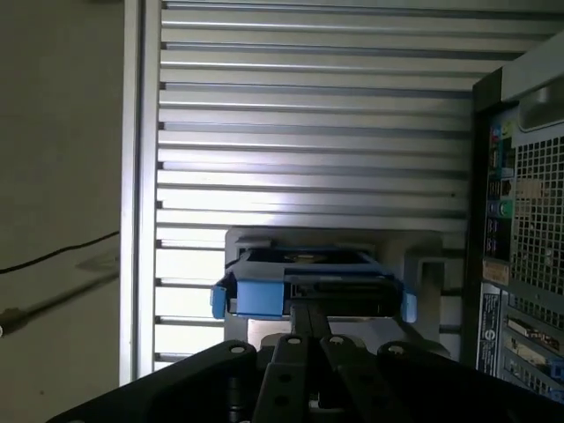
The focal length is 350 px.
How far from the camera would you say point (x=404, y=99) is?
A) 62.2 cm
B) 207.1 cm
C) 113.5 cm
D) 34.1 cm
D
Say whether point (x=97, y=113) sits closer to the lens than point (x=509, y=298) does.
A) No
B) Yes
A
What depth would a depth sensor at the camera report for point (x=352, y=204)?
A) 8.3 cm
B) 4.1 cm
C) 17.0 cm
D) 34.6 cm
D
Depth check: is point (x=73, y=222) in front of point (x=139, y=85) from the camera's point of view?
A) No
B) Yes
A
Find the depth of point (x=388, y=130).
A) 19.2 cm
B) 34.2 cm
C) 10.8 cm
B
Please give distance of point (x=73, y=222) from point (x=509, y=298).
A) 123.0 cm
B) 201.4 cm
A
